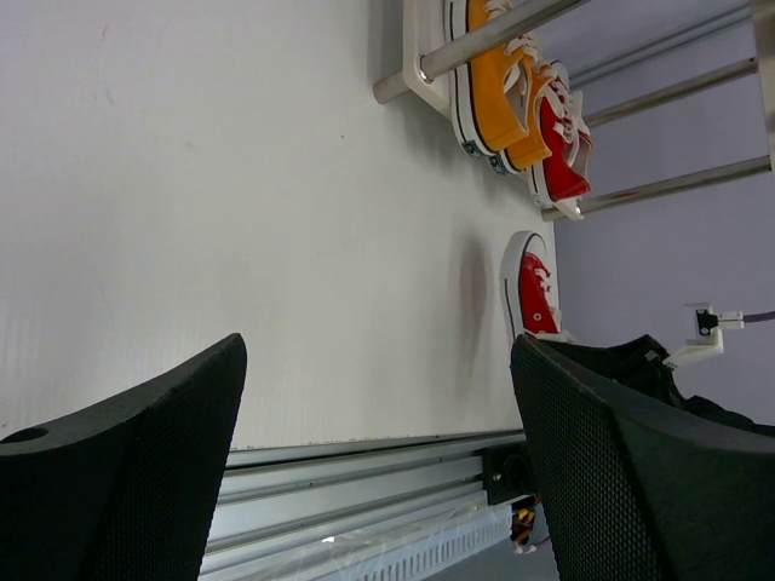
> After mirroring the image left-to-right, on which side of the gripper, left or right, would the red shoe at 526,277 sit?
left
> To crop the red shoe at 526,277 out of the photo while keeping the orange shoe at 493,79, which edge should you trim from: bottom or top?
bottom
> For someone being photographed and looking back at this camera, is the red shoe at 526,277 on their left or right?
left
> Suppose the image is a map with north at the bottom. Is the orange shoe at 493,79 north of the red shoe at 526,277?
no
